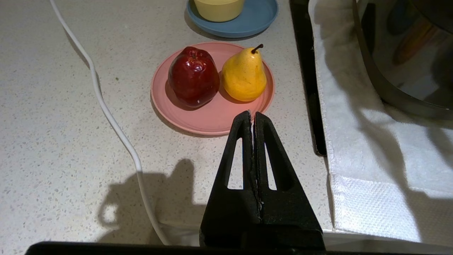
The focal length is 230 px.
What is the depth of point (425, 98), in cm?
31.4
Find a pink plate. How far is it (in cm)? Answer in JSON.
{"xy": [206, 120], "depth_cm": 35.9}
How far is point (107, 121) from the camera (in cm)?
36.3
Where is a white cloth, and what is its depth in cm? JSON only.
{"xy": [390, 147], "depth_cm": 33.3}
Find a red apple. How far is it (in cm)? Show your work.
Location: (194, 80)
Endpoints: (180, 53), (209, 101)
Size in pixels = √((209 - 180)² + (101 - 53)²) = 56 px
Physical size ≈ 8.0 cm
Depth = focal length · physical size / size in pixels = 230 · 8.0 / 56 = 32.9 cm
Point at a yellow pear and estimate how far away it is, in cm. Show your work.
Location: (244, 80)
Endpoints: (241, 50), (246, 101)
Size in pixels = √((246 - 241)² + (101 - 50)²) = 51 px
Physical size ≈ 7.8 cm
Depth = focal length · physical size / size in pixels = 230 · 7.8 / 51 = 35.2 cm
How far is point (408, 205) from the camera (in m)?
0.301
